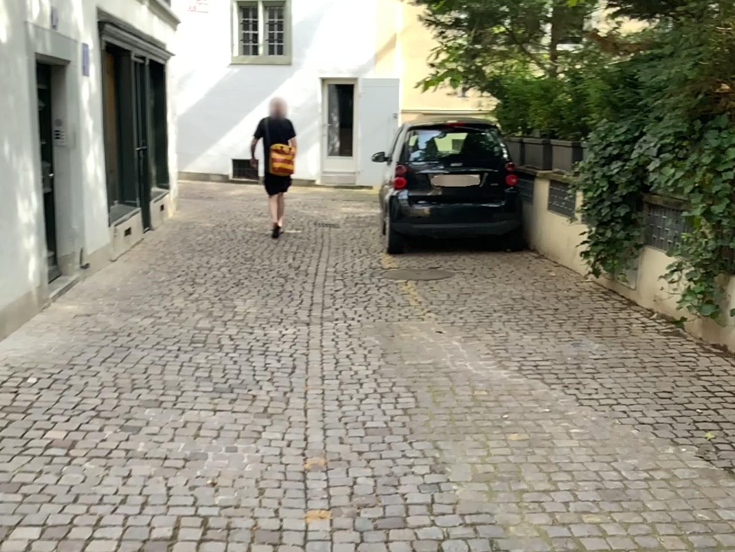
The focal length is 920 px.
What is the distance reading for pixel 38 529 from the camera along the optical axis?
3252mm

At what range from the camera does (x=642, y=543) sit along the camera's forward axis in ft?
10.7

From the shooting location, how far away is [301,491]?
12.2 ft

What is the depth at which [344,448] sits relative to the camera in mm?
4214

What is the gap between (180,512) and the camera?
136 inches

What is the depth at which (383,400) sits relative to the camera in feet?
16.2

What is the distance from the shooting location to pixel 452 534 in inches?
131

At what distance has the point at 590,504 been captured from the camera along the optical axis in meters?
3.60

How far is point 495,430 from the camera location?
4461mm
